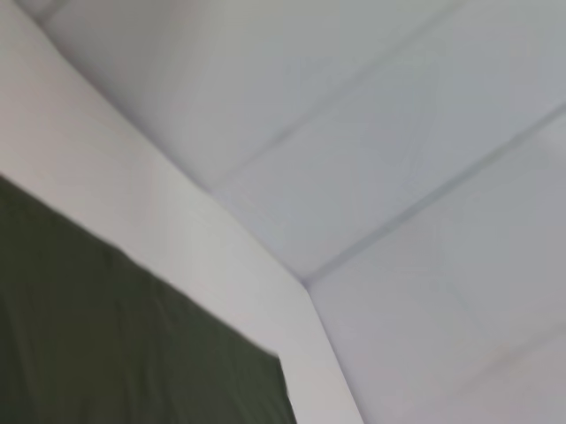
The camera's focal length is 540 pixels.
### Find out if the surface at (45, 209) is farther than 1 m from the camera
1. No 2. Yes
1

### Find out if the surface at (536, 35) is farther than 3 m from the camera
1. Yes 2. No
2

### Find out if the surface at (493, 161) is farther than 0.8 m from the camera
1. Yes 2. No
1

### Find out if the surface at (195, 283) is farther than 1 m from the camera
1. No 2. Yes
1

### Find out if the surface at (172, 117) is farther than 0.55 m from the camera
1. Yes 2. No
1

